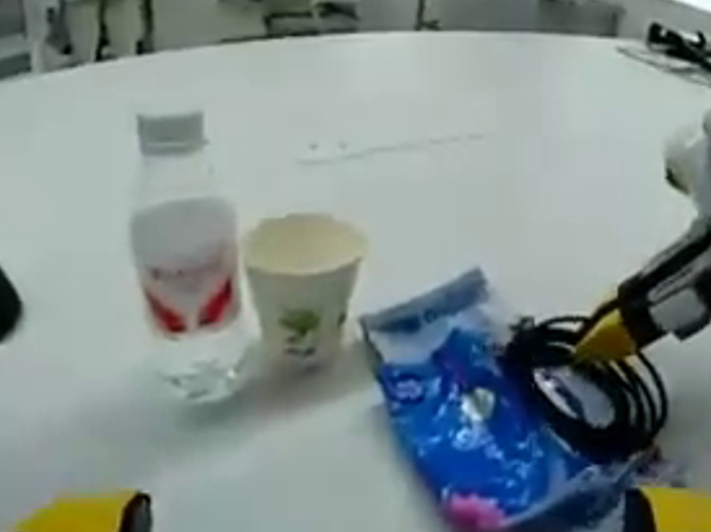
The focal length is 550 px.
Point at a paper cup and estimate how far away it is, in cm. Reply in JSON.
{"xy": [304, 286], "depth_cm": 30.5}
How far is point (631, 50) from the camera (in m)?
1.58
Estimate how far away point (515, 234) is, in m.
0.52
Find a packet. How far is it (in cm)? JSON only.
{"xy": [478, 437], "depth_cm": 28.8}
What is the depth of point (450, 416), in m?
0.30
